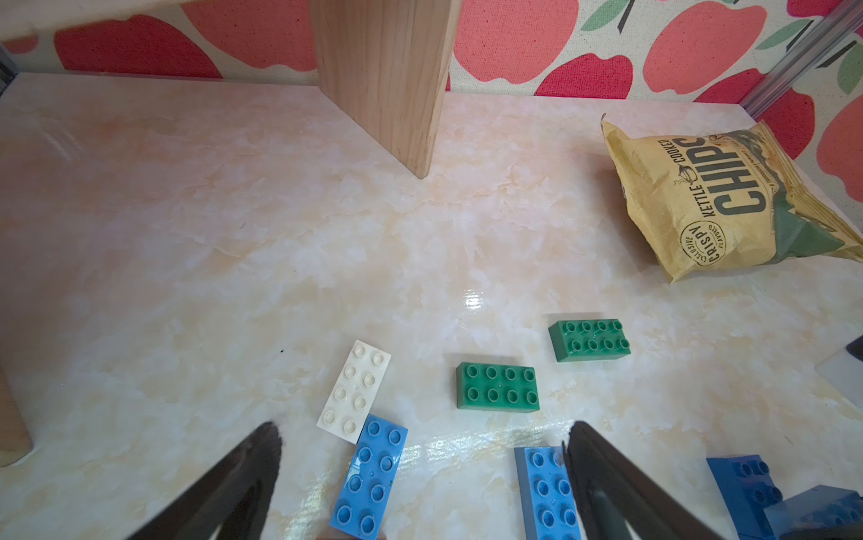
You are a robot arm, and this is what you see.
If this photo were rotated 90 degrees clockwise, would the blue brick at <358, 516> end up above or below the mid-blue brick at <741, 473>?
above
Turning the photo 90 degrees so its left edge becomes the bottom, would the blue brick at <358, 516> be above or below the gripper?
below
Say someone nudges the mid-blue brick at <741, 473> straight toward the middle of the picture. Would it slide right or left?
left
